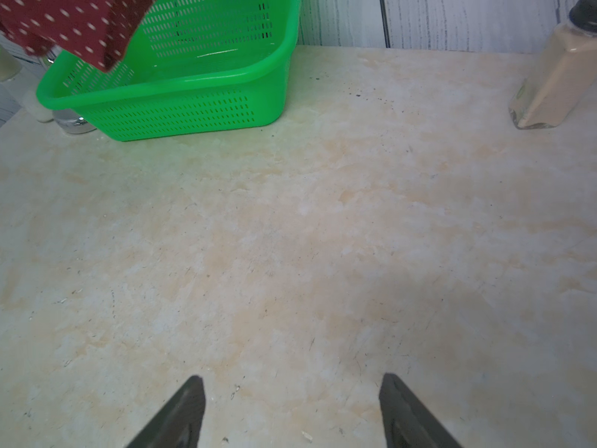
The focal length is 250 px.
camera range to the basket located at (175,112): 13 inches
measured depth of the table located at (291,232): 11 inches
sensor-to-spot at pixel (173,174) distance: 14 inches
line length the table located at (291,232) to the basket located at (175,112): 9 inches
